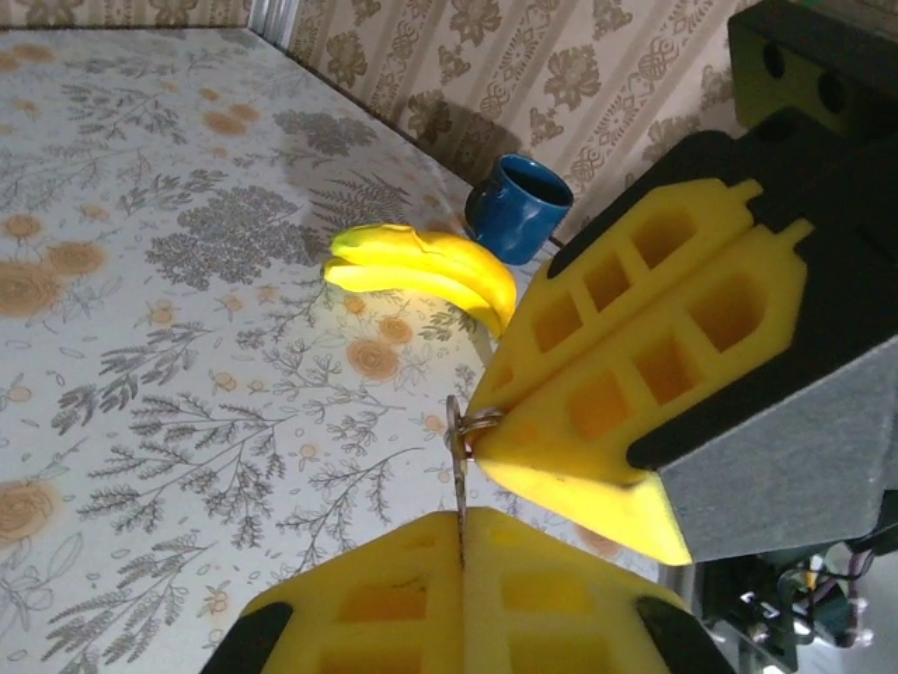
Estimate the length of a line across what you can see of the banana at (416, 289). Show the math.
Actual span ≈ 14.6 cm
Opposite edges: (328, 261), (498, 316)
Span in the image = √((498 − 328)² + (316 − 261)²) = 179 px
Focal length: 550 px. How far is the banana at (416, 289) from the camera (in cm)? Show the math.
Depth = focal length × actual span ÷ span in the image = 550 × 14.6 ÷ 179 = 44.9 cm
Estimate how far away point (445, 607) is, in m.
0.063
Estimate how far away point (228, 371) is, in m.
0.341
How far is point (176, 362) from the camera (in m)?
0.329
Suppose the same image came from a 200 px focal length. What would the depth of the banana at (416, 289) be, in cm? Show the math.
Depth = focal length × actual span ÷ span in the image = 200 × 14.6 ÷ 179 = 16.3 cm
